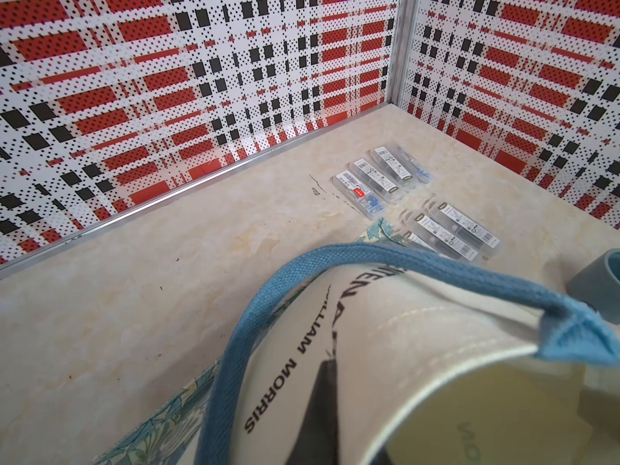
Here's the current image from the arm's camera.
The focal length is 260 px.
Tell which is farther away: the spot at pixel [320, 412] or the spot at pixel [165, 35].
The spot at pixel [165, 35] lies farther out.
What's the camera's distance to the spot at pixel [303, 431]?
Around 67 mm.
Judge whether the spot at pixel [170, 446] lies more than 100 mm away from the camera.
yes
What's the range from the camera to the spot at pixel [55, 119]?
I'd say 431 mm.
how far between the spot at pixel [247, 287] and the spot at pixel [170, 446]
186 mm or so.
In this picture, how far from the camera is the spot at pixel [138, 104]?
Its depth is about 475 mm.
The spot at pixel [303, 431] is how far from the spot at pixel [320, 412]?
That's roughly 7 mm.
What is the depth value of the spot at pixel [247, 287]?
Depth: 411 mm.
